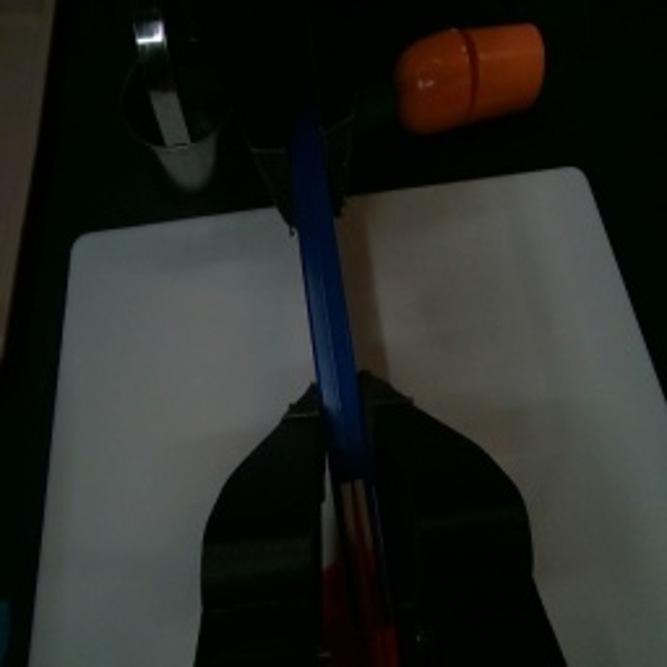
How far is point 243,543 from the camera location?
70 mm

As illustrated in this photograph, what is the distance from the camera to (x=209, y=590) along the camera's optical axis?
0.226 feet

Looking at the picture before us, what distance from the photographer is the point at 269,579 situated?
6.9 centimetres

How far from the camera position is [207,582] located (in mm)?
69

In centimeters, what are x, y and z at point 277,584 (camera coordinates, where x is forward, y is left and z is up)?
(6.9, 1.0, -3.2)

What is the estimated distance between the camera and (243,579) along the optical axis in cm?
6.9

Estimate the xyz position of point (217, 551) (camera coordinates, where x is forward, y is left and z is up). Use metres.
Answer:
(0.070, 0.020, -0.028)

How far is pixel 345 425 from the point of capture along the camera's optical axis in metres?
0.117

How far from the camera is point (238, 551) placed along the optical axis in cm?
7.0

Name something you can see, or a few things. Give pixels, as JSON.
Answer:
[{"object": "orange cylinder", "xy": [470, 74]}]

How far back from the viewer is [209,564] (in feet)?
0.227
